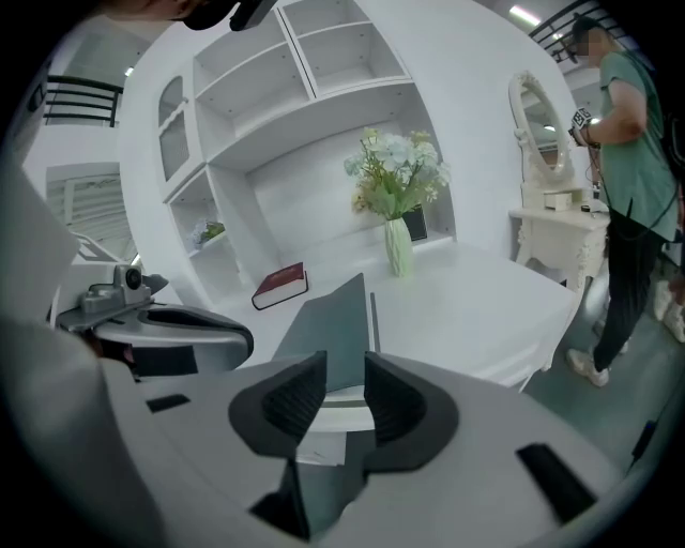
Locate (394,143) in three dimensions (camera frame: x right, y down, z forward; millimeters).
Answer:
(69, -184, 187)

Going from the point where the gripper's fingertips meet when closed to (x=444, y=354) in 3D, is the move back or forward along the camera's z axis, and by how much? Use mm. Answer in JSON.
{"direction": "forward", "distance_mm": 51}

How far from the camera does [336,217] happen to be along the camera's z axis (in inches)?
26.46

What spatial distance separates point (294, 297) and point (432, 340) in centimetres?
36.0

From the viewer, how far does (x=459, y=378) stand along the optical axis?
0.204 feet

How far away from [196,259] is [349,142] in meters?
0.805

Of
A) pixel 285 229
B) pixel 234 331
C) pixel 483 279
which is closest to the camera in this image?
pixel 234 331

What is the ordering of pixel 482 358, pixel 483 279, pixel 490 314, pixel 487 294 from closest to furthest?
pixel 482 358, pixel 490 314, pixel 487 294, pixel 483 279

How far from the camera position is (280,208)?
669 millimetres

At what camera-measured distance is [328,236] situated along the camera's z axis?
0.703 metres

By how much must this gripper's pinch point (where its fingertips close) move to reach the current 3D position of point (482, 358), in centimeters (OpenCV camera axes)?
(15.6, 3.9, 2.6)

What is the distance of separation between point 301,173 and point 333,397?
0.745 meters

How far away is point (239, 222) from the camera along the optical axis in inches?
20.53

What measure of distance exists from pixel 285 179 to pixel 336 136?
0.283m

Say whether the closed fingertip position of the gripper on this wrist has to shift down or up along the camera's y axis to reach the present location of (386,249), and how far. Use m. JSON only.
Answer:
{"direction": "up", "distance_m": 0.106}

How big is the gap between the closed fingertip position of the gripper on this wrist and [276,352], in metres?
0.188

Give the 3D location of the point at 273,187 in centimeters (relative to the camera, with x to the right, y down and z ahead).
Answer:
(-32.0, -38.5, 63.6)

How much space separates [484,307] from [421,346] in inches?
4.63

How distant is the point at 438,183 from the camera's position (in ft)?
0.800

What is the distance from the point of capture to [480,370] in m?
0.122

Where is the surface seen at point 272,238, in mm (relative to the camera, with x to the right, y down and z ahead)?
(-347, -171, 721)

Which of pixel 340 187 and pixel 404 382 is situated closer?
pixel 404 382

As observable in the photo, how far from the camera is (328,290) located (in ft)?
1.347

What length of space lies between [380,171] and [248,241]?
53.4cm

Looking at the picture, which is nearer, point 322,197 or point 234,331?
point 234,331

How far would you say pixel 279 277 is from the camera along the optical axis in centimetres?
50.1
